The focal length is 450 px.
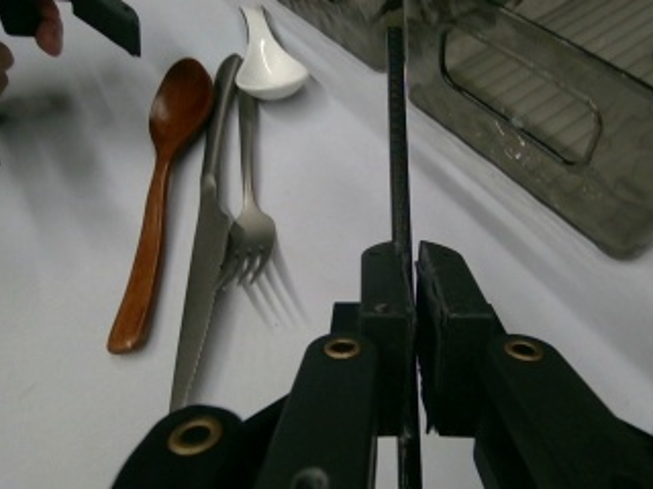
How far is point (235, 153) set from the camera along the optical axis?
9.95 inches

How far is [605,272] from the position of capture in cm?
17.4

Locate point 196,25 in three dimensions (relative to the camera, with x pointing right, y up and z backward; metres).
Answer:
(-0.097, 0.165, -0.341)

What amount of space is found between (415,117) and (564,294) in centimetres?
12.5

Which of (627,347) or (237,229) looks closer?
(627,347)

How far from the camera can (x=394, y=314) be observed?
0.235 feet

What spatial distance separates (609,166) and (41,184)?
0.29 m

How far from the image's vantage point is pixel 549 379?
6.0 centimetres

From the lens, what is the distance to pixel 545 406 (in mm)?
55

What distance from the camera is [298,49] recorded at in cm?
30.1

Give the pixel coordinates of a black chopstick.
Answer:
(396, 131)

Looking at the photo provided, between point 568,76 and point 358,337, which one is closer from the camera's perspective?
point 358,337

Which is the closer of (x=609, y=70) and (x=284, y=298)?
(x=609, y=70)

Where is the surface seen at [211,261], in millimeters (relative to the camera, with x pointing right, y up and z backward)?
(-52, -8, -205)

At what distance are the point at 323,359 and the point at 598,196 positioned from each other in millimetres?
150

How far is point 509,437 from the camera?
0.06 meters

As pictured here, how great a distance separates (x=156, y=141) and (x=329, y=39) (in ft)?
0.44

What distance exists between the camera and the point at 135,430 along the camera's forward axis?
179mm
